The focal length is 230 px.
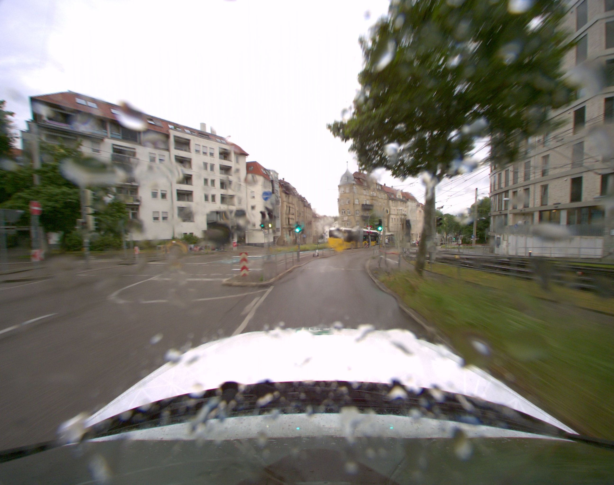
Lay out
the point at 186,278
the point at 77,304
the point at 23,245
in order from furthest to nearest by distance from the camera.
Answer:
the point at 23,245
the point at 186,278
the point at 77,304

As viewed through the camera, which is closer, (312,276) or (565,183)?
(312,276)

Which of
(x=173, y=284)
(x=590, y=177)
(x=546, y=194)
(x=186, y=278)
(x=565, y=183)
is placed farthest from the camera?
(x=546, y=194)

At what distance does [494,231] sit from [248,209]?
42949mm

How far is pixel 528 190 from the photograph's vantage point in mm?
25611

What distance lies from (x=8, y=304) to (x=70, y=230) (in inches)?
1000

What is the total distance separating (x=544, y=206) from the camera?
75.2 feet

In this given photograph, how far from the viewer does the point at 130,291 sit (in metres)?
6.74

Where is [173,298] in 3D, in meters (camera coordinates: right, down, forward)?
(-3.53, 1.45, 5.90)

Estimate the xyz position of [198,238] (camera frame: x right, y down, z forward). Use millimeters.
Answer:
(-19645, -419, 39880)

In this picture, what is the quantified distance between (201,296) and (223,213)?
40908 mm

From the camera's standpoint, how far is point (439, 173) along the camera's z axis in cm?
673

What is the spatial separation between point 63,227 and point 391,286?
2695 centimetres

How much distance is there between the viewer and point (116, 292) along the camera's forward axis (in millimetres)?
6590

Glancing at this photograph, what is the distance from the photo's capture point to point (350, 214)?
220 feet

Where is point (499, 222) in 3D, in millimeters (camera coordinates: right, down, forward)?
(25526, -2565, 31170)

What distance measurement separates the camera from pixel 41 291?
274 inches

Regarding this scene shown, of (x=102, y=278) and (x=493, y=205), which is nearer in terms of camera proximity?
(x=102, y=278)

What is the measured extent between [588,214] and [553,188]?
163 inches

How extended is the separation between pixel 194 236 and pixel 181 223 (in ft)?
10.1

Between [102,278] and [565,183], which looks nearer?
[102,278]

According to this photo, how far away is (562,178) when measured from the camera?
21.0 meters

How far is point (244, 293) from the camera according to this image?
26.3 feet
